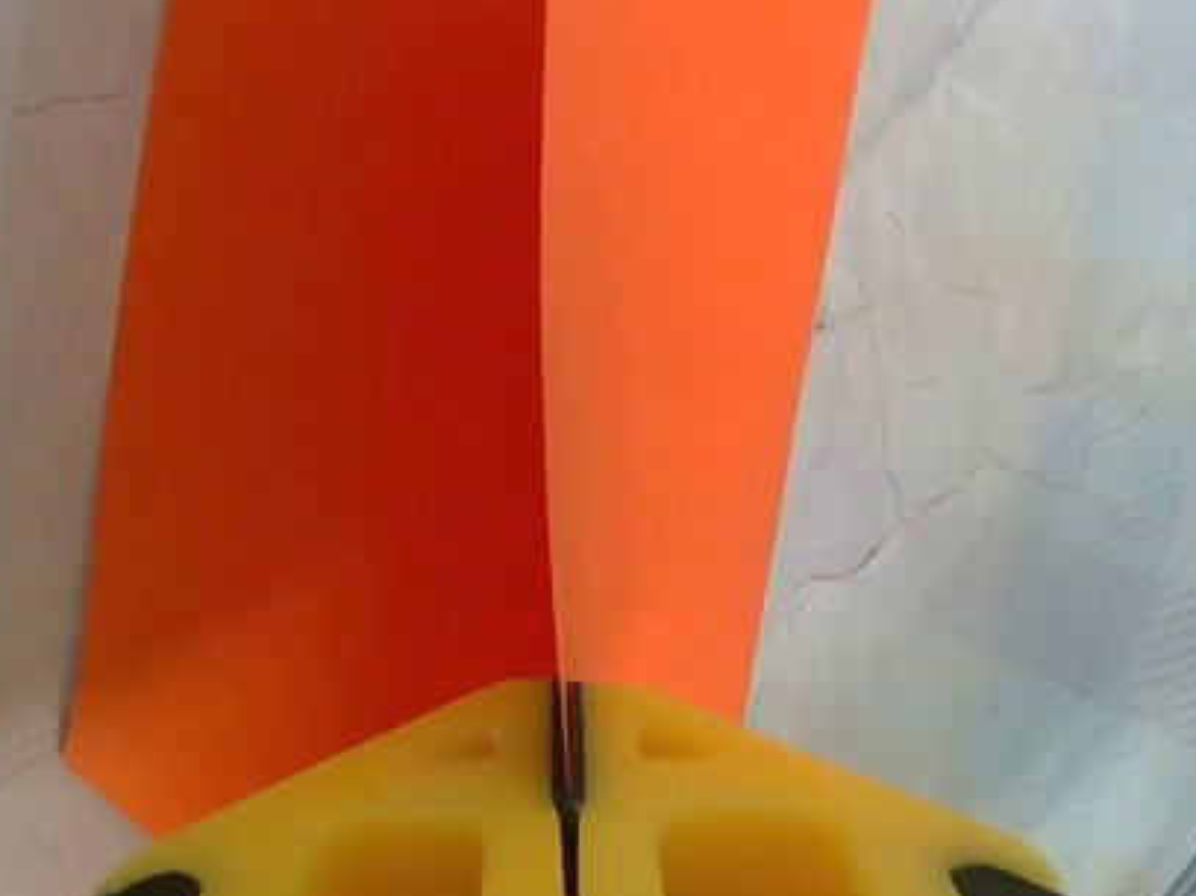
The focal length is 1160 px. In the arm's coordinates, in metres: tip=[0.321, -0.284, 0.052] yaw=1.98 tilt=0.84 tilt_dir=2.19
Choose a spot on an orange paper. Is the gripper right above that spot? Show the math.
Orange paper: pixel (404, 171)
Where the gripper would land: (342, 613)
Gap right in the picture ≈ 0.010 m
Gap up in the picture ≈ 0.041 m
Picture right, in the arm's axes = (cos(yaw), sin(yaw)) = (cos(1.98), sin(1.98)) = (-0.398, 0.917)
Picture up, in the arm's axes = (-sin(yaw), cos(yaw)) = (-0.917, -0.398)
Move = gap right * picture right + gap up * picture up = 0.010 * (-0.398, 0.917) + 0.041 * (-0.917, -0.398) = (-0.042, -0.007) m
Goal = tip + move = (0.321, -0.284) + (-0.042, -0.007) = (0.279, -0.291) m
Length of the move = sqrt((-0.042)^2 + (-0.007)^2) = 0.043 m
Lined up (within 0.02 m)? 0.043 >= 0.02, so no
